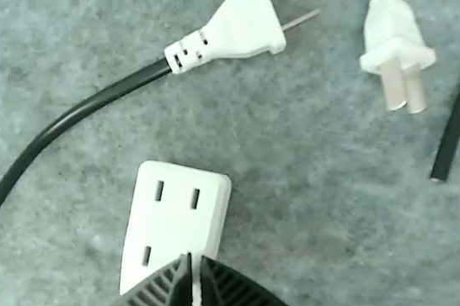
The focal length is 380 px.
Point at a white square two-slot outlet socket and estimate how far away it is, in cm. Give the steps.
Location: (179, 202)
Opposite edges: (128, 225), (219, 242)
Span in pixels = sqrt((219 - 128)^2 + (242 - 225)^2) = 93 px
Actual span: about 3.1 cm
Depth = focal length * actual span / span in pixels = 380 * 3.1 / 93 = 12.7 cm
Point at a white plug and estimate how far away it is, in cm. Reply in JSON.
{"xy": [397, 55], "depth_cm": 11.8}
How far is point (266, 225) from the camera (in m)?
0.14
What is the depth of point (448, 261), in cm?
13.6
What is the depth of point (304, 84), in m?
0.14
